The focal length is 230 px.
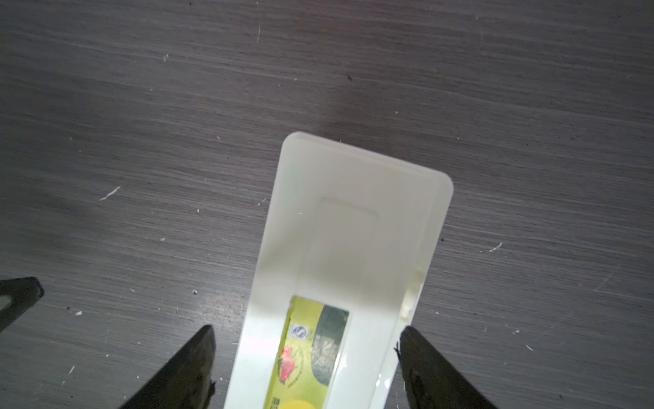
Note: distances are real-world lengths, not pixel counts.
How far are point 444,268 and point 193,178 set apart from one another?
0.23 meters

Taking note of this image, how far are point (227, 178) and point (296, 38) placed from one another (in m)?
0.12

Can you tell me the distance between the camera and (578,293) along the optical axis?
18.7 centimetres

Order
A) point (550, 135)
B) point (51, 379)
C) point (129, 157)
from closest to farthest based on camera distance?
point (550, 135) → point (129, 157) → point (51, 379)

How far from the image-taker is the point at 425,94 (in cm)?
18.3

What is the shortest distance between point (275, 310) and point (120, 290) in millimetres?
203

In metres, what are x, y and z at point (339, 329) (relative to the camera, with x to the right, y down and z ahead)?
(0.010, 0.058, 0.114)

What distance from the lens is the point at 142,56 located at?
197 mm

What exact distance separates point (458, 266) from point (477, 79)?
0.460 ft

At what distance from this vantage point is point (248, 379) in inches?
4.67

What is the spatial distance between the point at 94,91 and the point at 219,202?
5.66 inches

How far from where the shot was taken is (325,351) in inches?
4.56

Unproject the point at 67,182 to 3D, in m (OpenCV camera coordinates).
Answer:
(-0.236, -0.021, 0.214)

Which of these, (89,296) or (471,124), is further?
(89,296)

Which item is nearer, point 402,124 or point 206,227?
point 402,124

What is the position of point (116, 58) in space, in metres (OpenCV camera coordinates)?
(-0.175, -0.120, 0.198)

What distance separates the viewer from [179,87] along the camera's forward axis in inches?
7.78

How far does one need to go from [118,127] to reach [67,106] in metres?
0.05

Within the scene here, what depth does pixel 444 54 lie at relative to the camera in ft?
0.59

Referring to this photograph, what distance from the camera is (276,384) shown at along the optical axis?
11.9 cm

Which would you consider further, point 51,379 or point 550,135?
point 51,379

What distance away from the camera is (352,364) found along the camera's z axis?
116 millimetres

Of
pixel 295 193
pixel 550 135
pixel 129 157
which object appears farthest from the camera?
pixel 129 157
